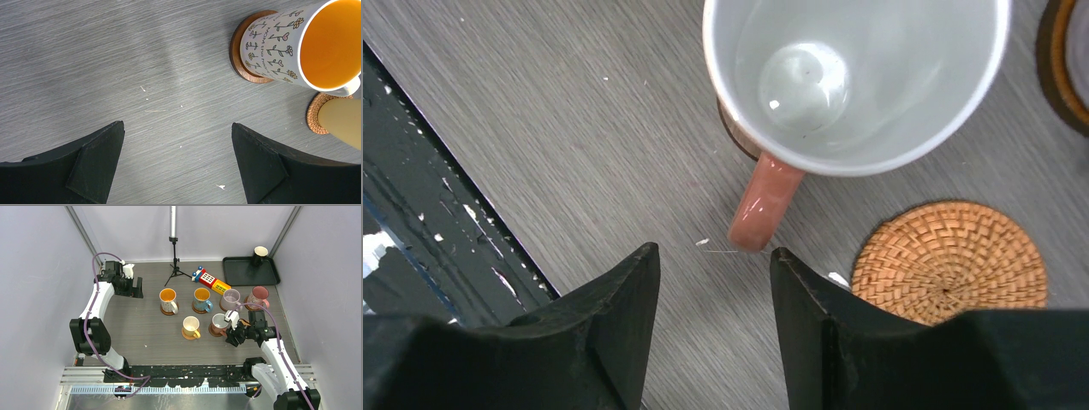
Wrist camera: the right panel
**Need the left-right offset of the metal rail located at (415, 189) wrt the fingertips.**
Just about 190 millimetres left.

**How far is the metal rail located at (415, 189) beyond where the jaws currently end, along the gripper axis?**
Estimated 77 millimetres.

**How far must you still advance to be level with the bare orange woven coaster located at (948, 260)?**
Roughly 28 millimetres ahead of the tips.

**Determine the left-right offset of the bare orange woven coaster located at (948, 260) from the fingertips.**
131 millimetres right, roughly.

